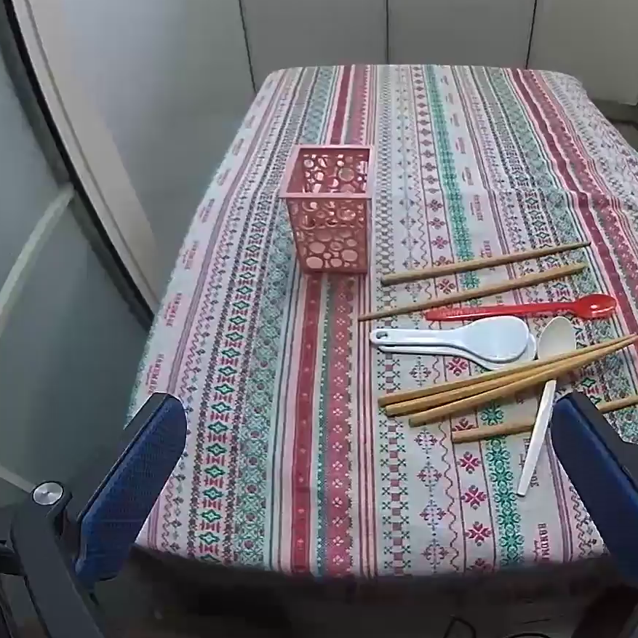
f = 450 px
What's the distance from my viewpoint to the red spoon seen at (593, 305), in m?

approx. 0.40m

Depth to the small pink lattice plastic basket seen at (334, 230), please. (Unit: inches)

approx. 16in

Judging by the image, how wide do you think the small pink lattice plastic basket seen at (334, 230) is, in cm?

approx. 7cm

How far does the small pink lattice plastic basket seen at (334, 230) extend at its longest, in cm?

approx. 12cm

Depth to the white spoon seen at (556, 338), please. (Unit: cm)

approx. 37cm

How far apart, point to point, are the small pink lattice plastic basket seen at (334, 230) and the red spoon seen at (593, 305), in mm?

approx. 261mm

